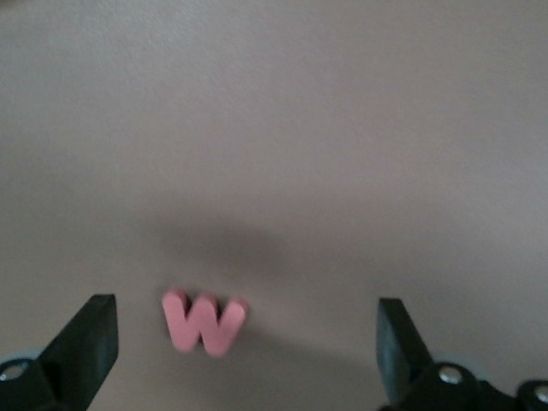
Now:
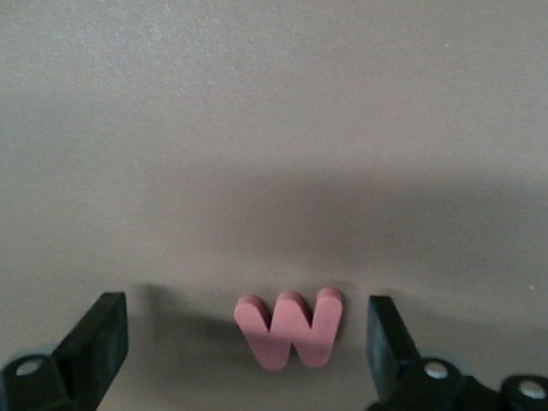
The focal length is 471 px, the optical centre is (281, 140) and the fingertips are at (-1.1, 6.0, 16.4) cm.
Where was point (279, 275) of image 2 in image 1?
[205, 281]
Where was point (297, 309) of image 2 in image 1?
[211, 309]
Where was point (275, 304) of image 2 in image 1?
[196, 301]
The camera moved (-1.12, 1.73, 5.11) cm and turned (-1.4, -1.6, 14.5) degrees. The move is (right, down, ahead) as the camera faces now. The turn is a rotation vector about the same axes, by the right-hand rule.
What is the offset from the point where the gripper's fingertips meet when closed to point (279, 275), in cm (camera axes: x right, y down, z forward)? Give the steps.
In image 1: (205, 281)
Lens distortion: small
Without the rotation = (205, 281) rotated by (1.4, 1.6, -14.5) degrees = (255, 281)
Shift in x = 255 − 279 = -24 px
Pixels from centre = 255 − 281 = -26 px
Depth = (focal length × move right − pixels from centre × move ahead) / shift = (471 × (-1.12) − (-26) × 5.11) / (-24) = (-527.52 − (-132.86)) / (-24) = -394.66 / (-24) = 16.4 cm
Right of the camera = (x − centre x) × depth / focal length = (279 − 281) × 16.4 / 471 = -0.1 cm
Down from the camera = (y − centre y) × depth / focal length = (275 − 140) × 16.4 / 471 = 4.7 cm
From the fingertips = (right, down, depth) − fingertips = (-0.1, 4.7, 16.4) − (-1.1, 6.0, 16.4) = (1.0, -1.3, 0.0) cm
Between the fingers? maybe
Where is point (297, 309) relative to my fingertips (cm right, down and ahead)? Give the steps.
In image 1: (211, 309)
Lens distortion: small
Without the rotation = (211, 309) rotated by (1.4, 1.6, -14.5) degrees = (267, 306)
Shift in x = 267 − 297 = -30 px
Pixels from centre = 267 − 281 = -14 px
Depth = (focal length × move right − pixels from centre × move ahead) / shift = (471 × (-1.12) − (-14) × 5.11) / (-30) = (-527.52 − (-71.54)) / (-30) = -455.98 / (-30) = 15.2 cm
Right of the camera = (x − centre x) × depth / focal length = (297 − 281) × 15.2 / 471 = 0.5 cm
Down from the camera = (y − centre y) × depth / focal length = (309 − 140) × 15.2 / 471 = 5.5 cm
From the fingertips = (right, down, depth) − fingertips = (0.5, 5.5, 15.2) − (-1.1, 6.0, 16.4) = (1.6, -0.5, -1.2) cm
Between the fingers? yes
